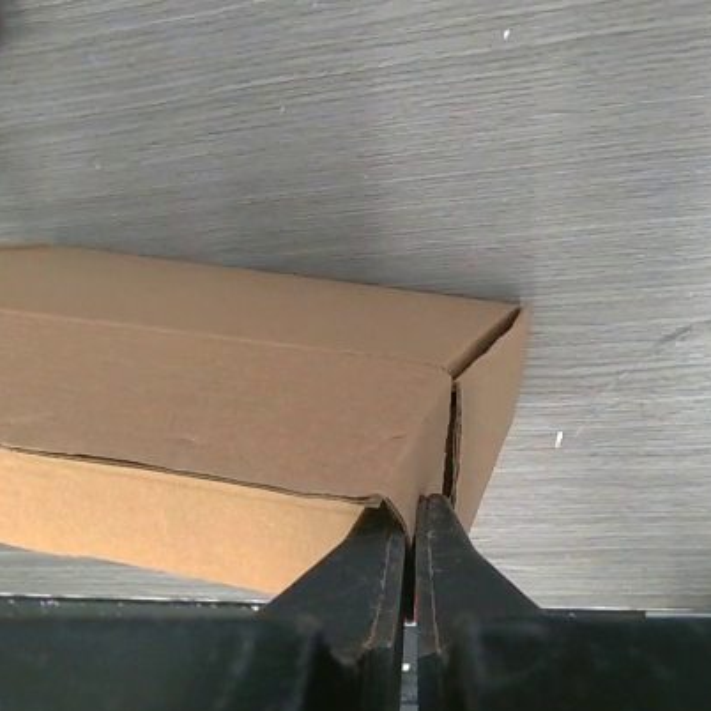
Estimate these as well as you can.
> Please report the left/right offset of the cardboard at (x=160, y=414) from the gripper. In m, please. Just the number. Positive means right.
-0.060
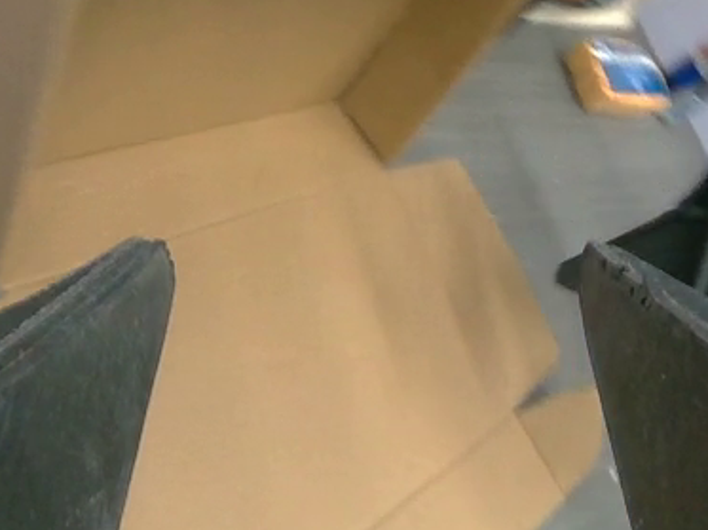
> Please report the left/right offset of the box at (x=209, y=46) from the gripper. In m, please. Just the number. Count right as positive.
-0.084
